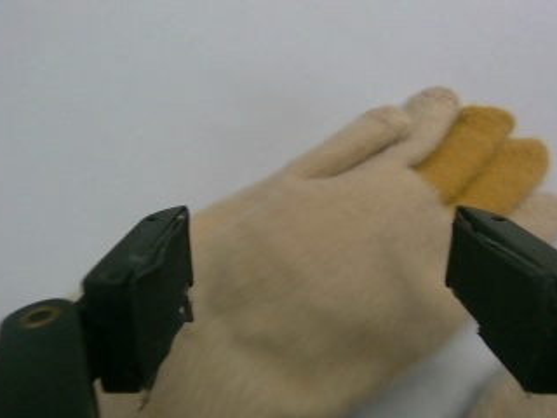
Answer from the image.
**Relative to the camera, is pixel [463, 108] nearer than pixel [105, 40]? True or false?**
True.

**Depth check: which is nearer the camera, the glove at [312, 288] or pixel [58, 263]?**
The glove at [312, 288].

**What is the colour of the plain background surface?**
The background surface is a pale greyish white.

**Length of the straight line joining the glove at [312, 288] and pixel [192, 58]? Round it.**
15 cm.

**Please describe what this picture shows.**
The picture shows a beige fabric glove with some mustard-yellow fingers lying on a pale surface, with the dark jaws of a gripper on either side and more beige fabric at the right edge.

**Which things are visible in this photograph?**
A beige glove with some yellow fingers, further beige fabric that appears to be another glove, and the dark jaws of a gripper are visible.

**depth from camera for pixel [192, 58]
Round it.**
19 cm.

